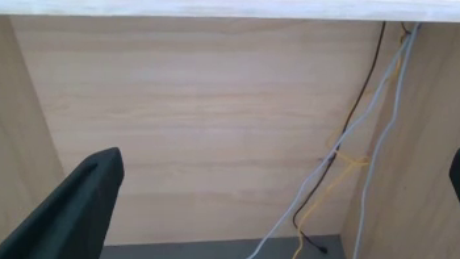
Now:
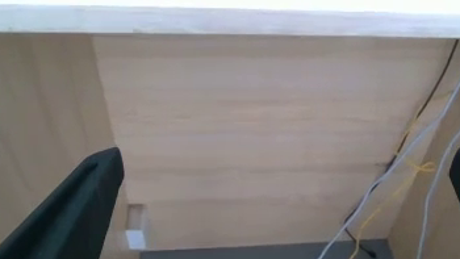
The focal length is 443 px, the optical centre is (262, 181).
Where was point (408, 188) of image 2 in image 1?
[353, 184]
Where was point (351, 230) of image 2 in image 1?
[299, 226]
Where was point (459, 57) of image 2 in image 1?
[386, 49]
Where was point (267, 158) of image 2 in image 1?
[206, 152]
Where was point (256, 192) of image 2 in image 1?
[200, 187]
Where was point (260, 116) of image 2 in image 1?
[193, 110]
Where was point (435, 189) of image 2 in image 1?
[370, 184]
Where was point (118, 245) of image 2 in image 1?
hidden
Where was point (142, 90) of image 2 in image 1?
[70, 83]
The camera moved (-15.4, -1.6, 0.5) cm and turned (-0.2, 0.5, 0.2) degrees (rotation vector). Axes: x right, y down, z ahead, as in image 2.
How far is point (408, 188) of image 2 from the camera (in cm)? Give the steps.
In image 1: (353, 184)
Lens distortion: small
Corrected for the turn = (353, 184) rotated by (0.2, -0.5, -0.2) degrees = (349, 182)
Parallax in x = 349 − 408 = -59 px
Pixels from centre = 349 − 262 = 87 px
Depth = (focal length × move right − pixels from centre × move ahead) / parallax = (443 × (-15.4) − 87 × 0.5) / (-59) = (-6822.2 − 43.5) / (-59) = -6865.7 / (-59) = 116.4 cm
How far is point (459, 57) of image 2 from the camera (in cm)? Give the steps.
In image 1: (386, 49)
Lens distortion: small
Corrected for the turn = (386, 49) rotated by (0.2, -0.5, -0.2) degrees = (382, 47)
Parallax in x = 382 − 459 = -77 px
Pixels from centre = 382 − 262 = 120 px
Depth = (focal length × move right − pixels from centre × move ahead) / parallax = (443 × (-15.4) − 120 × 0.5) / (-77) = (-6822.2 − 60) / (-77) = -6882.2 / (-77) = 89.4 cm
